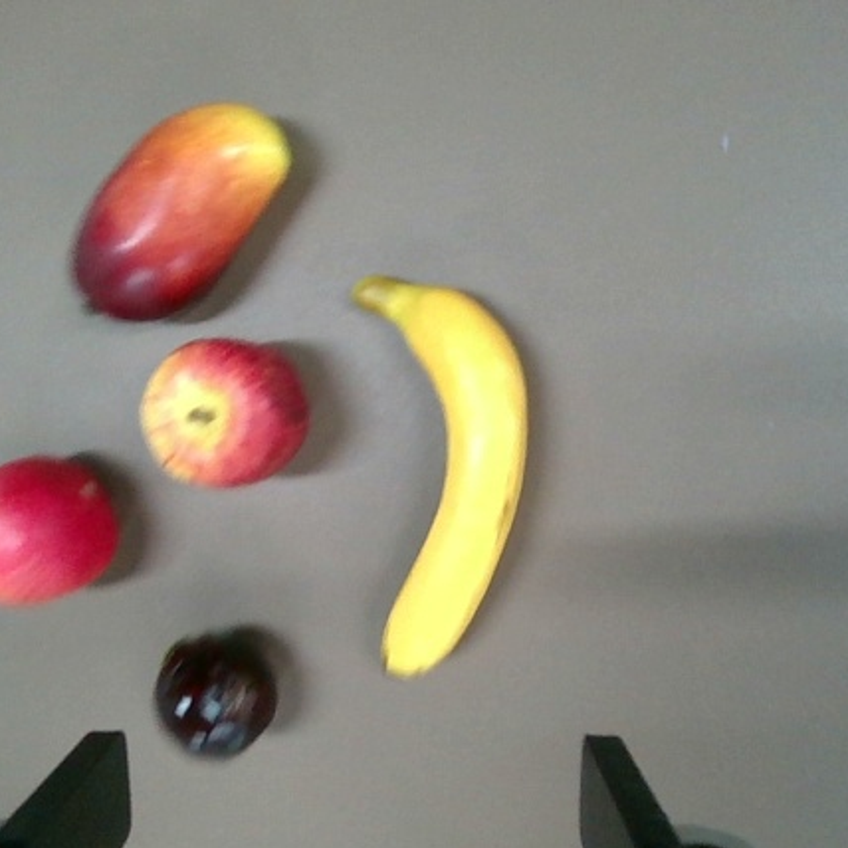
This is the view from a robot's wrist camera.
Starting from the current fingertip position, how should the arm move in the gripper frame to reach the banana at [468, 357]?
Answer: Right: 3.9 centimetres, then up: 10.2 centimetres, then forward: 17.8 centimetres
The gripper should point straight at the plain pinkish-red round fruit at [32, 530]. How far must it move in each in-plane direction?
Answer: Left: 16.6 centimetres, then up: 2.3 centimetres
What's the depth of the streaked red apple at [222, 405] in this frame?
Answer: 33.3 centimetres
need to line the fingers up with the streaked red apple at [222, 405], which way, left or right?
Answer: Left
